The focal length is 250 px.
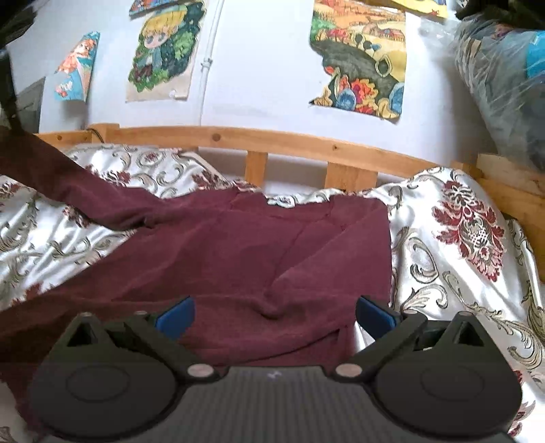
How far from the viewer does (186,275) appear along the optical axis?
26.6 cm

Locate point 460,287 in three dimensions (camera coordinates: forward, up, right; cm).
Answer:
(23.6, -5.8, 21.6)

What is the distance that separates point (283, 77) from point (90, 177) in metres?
0.50

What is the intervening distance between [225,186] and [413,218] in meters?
0.38

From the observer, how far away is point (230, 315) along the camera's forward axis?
0.22 metres

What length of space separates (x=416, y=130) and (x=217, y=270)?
565mm

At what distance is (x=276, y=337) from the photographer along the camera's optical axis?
0.20m

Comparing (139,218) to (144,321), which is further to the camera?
(139,218)

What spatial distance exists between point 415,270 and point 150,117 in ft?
2.50

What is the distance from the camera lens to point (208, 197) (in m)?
0.48

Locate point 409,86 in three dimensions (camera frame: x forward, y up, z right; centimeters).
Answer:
(48.3, 37.7, 33.1)

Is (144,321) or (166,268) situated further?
(166,268)

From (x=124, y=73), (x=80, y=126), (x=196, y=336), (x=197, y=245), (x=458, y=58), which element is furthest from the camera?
(x=80, y=126)

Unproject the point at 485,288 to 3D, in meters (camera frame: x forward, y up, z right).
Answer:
(0.232, -0.064, 0.263)

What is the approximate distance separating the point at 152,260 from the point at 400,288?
0.967 ft

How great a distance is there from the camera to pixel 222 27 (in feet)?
1.68

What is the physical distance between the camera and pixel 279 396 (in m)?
0.05

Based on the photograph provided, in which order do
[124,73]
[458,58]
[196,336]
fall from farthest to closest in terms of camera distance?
[124,73] > [458,58] > [196,336]

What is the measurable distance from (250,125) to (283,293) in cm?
48.6

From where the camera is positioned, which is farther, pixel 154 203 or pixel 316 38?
pixel 316 38

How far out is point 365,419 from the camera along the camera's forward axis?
1.52 inches

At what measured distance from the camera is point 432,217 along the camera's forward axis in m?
0.31

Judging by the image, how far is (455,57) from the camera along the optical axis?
1.213 feet
